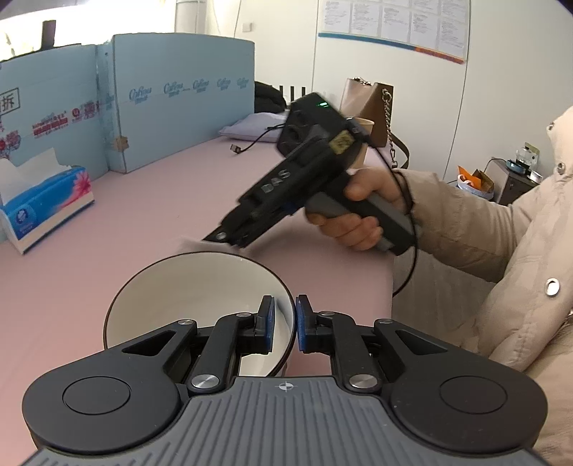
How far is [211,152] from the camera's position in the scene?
0.561m

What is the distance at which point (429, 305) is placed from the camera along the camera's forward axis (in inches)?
45.60

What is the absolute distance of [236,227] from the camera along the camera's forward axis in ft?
0.725

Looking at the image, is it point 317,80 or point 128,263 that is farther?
point 317,80

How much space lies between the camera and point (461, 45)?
50.34 inches

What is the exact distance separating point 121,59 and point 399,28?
6.686 ft

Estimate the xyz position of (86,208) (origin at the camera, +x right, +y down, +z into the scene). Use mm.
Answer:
(-319, -52, 340)

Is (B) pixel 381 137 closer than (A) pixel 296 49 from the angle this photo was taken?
Yes

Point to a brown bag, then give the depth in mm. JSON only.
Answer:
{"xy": [372, 115], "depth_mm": 628}

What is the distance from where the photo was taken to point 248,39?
1850mm

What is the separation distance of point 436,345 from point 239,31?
103.14 inches

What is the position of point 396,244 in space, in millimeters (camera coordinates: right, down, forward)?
(114, 4, 257)

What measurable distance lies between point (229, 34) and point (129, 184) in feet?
7.406

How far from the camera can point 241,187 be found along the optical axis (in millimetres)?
410

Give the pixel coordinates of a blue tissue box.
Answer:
(42, 204)

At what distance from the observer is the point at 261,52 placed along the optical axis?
1889 millimetres

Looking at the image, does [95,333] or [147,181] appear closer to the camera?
[95,333]

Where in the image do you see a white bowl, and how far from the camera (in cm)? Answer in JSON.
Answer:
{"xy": [193, 290], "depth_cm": 17.2}

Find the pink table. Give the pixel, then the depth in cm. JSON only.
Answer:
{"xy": [161, 200], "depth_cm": 36.7}

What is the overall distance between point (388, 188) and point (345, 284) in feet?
0.340

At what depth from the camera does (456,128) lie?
1669 mm
